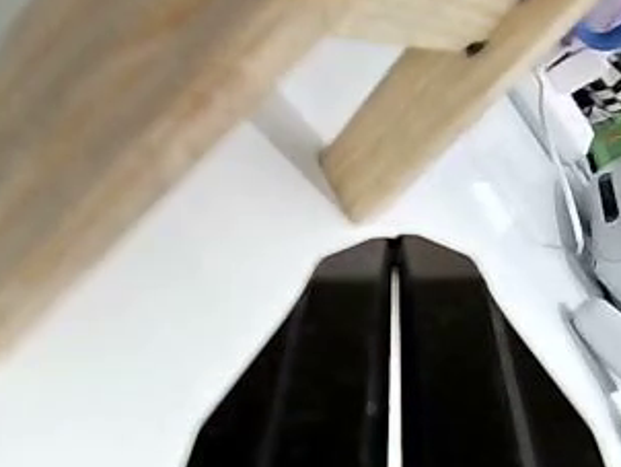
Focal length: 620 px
Compute the depth of the spot at pixel x=303, y=110 in camera coordinates. Report lengths in cm.
=> 30.4 centimetres
How far away does the spot at pixel x=290, y=190 sit from the point where this was shot, in cm?
=> 26.5 centimetres
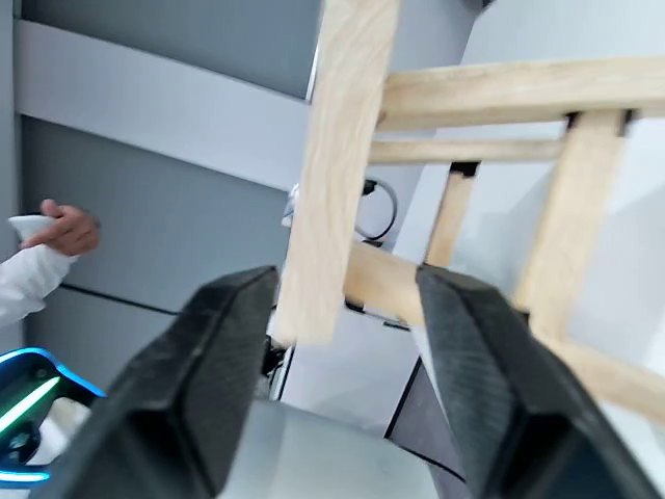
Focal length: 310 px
Compute the depth of the spot at pixel x=242, y=298 in camera coordinates. Report lengths in cm.
=> 7.4 centimetres
How far away does the spot at pixel x=648, y=252 sit from the point where this was shot, in cm?
=> 21.5 centimetres
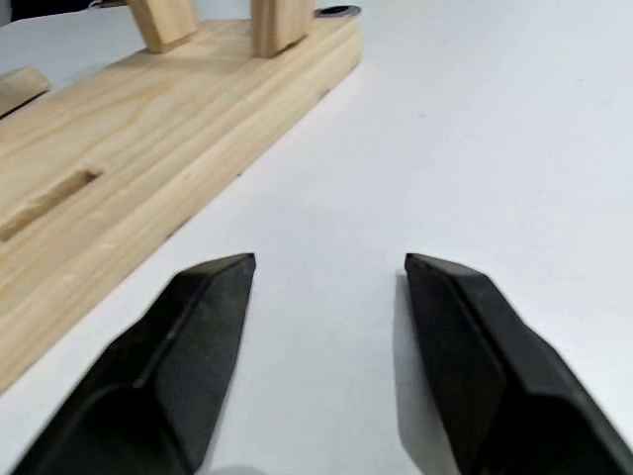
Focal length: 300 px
Compute the depth of the spot at pixel x=354, y=433 in camera coordinates. Report lengths in cm.
=> 7.0 centimetres
How far away does the spot at pixel x=45, y=344 sit from the point where this was shot, in cm?
=> 9.0 centimetres
